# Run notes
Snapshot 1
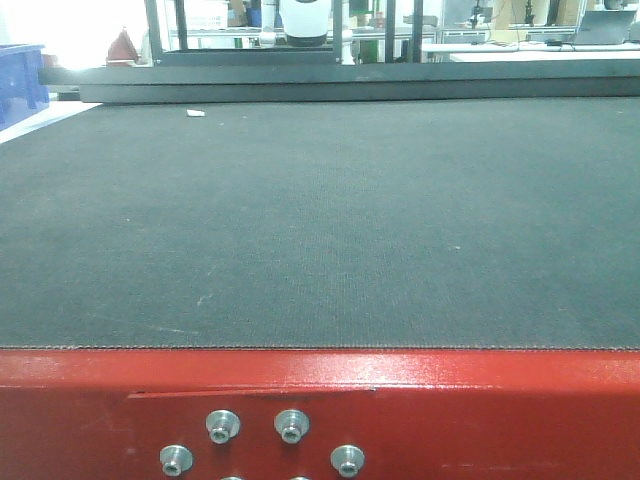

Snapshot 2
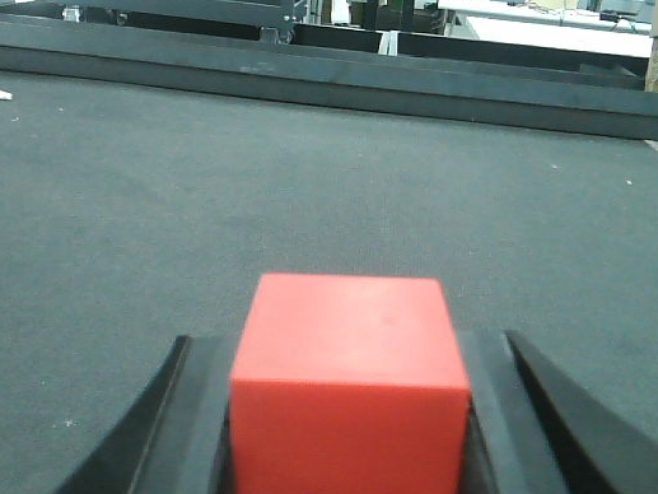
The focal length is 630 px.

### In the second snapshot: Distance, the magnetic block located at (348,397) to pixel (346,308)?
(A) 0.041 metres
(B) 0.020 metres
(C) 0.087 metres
B

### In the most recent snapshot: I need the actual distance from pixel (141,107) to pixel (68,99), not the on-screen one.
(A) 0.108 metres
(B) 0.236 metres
A

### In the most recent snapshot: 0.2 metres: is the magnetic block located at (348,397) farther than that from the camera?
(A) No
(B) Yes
A

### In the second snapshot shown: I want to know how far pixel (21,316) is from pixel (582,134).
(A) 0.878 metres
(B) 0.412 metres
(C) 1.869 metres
A

